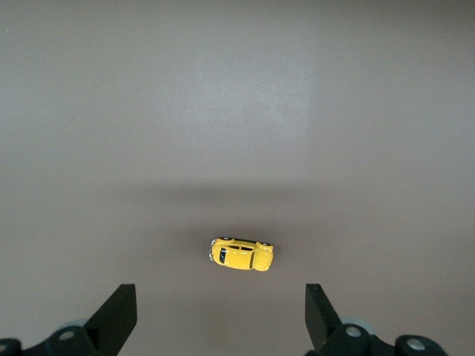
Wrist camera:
**Question:** Is 60cm more than the distance from the fingertips to the car located at (x=241, y=254)? Return JSON.
**Answer:** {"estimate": true}

